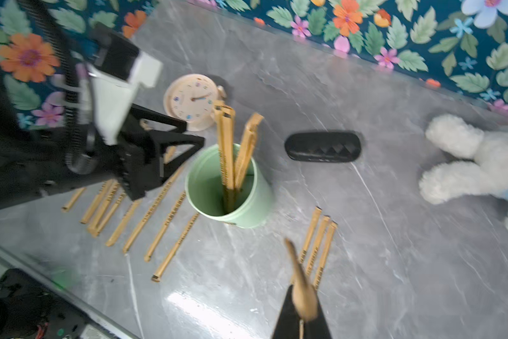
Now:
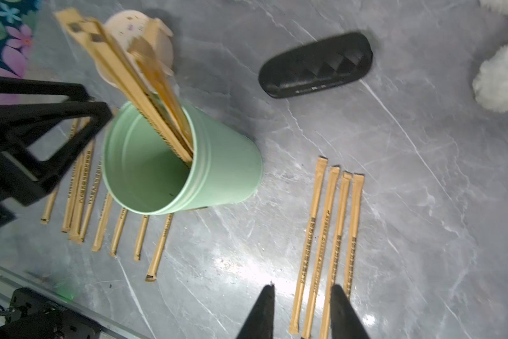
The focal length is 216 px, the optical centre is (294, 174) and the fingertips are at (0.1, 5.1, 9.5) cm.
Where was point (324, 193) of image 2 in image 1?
[316, 233]
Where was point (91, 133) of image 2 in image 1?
[191, 154]
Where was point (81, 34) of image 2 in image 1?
[219, 111]
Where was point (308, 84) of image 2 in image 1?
[317, 157]
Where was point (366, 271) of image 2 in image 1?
[337, 300]
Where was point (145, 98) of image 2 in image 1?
[230, 146]
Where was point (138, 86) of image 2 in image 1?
[231, 140]
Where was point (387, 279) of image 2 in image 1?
[351, 309]
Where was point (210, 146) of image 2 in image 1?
[259, 184]
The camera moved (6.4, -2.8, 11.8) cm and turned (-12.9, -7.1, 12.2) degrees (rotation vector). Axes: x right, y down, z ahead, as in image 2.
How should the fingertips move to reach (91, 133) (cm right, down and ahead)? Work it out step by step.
In image 1: (191, 154)
Lens distortion: small
Without the rotation = (191, 154) rotated by (12.9, 7.1, -12.2) degrees = (212, 125)
Shift in x = 212 - 91 = 121 px
Pixels from centre = 212 - 294 = -82 px
Depth = (focal length × move right - pixels from centre × move ahead) / shift = (216 × 6.4 - (-82) × 11.8) / 121 = (1382.4 - (-967.6)) / 121 = 2350 / 121 = 19.4 cm
Right of the camera ≈ -18.5 cm
Down from the camera ≈ -3.4 cm
From the fingertips = (right, down, depth) - fingertips = (-18.5, -3.4, 19.4) - (0.1, 5.1, 9.5) = (-18.6, -8.5, 9.9) cm
Would closing now pinch that exact spot? no
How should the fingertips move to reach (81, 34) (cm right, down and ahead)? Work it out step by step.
In image 1: (219, 111)
Lens distortion: small
Without the rotation = (219, 111) rotated by (12.9, 7.1, -12.2) degrees = (225, 74)
Shift in x = 225 - 81 = 144 px
Pixels from centre = 225 - 294 = -69 px
Depth = (focal length × move right - pixels from centre × move ahead) / shift = (216 × 6.4 - (-69) × 11.8) / 144 = (1382.4 - (-814.2)) / 144 = 2196.6 / 144 = 15.3 cm
Right of the camera ≈ -15.2 cm
Down from the camera ≈ -9.3 cm
From the fingertips = (right, down, depth) - fingertips = (-15.2, -9.3, 15.3) - (0.1, 5.1, 9.5) = (-15.3, -14.4, 5.8) cm
Would closing now pinch that exact spot? no
